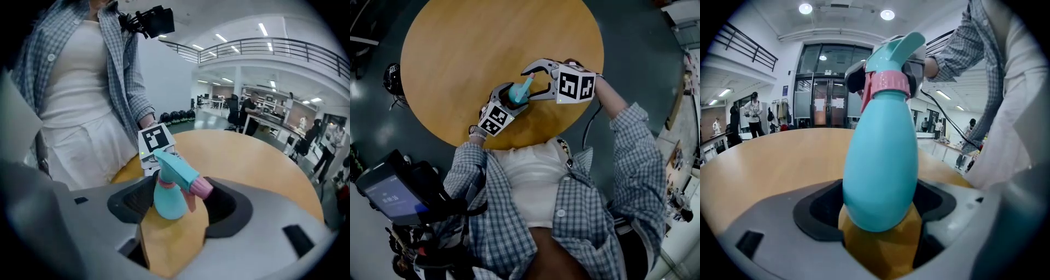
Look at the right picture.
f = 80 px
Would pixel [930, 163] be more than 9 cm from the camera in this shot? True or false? True.
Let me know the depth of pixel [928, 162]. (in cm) That's 23.6 cm.
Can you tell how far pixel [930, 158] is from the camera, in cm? 26.7 cm.
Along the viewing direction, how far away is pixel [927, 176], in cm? It's roughly 17.3 cm from the lens.
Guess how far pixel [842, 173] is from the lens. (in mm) Depth: 155 mm.
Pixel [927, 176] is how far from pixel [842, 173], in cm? The distance is about 19.6 cm.
